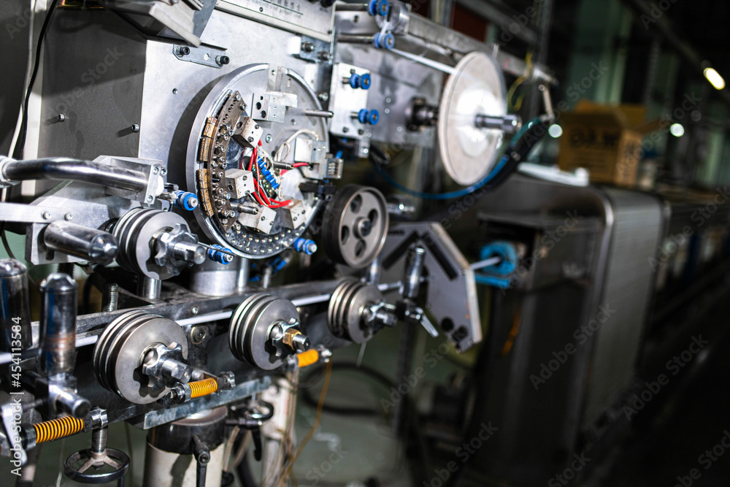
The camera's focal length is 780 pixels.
<question>Determine whether the cardboard box or the spot at (139, 100) is closer to the camera. Reply in plain English.</question>
<answer>Of the cardboard box and the spot at (139, 100), the camera is closer to the spot at (139, 100).</answer>
<question>Determine whether the cable spool at (131, 353) or the metal spool at (463, 114) is closer to the camera. Reply in plain English.</question>
<answer>Of the cable spool at (131, 353) and the metal spool at (463, 114), the camera is closer to the cable spool.</answer>
<question>Determine whether the large circular metal disc at (277, 135) or the metal shaft at (58, 324) is closer to the camera. Reply in plain English.</question>
<answer>Of the large circular metal disc at (277, 135) and the metal shaft at (58, 324), the camera is closer to the metal shaft.</answer>
<question>Determine whether the spot at (261, 16) or the spot at (315, 311) is closer to the camera. Reply in plain English.</question>
<answer>Of the spot at (261, 16) and the spot at (315, 311), the camera is closer to the spot at (261, 16).</answer>
<question>From this vantage point, how far off is the spot at (221, 114)? (Unit: cm) Reply in plain English.</question>
<answer>The spot at (221, 114) appears at a camera distance of 122 cm.</answer>
<question>Give me the direct distance from the large circular metal disc at (277, 135) to the cable spool at (131, 353). (Unit: cm) Reply in plain English.</question>
<answer>The Euclidean distance from the large circular metal disc at (277, 135) to the cable spool at (131, 353) measures 45 cm.</answer>
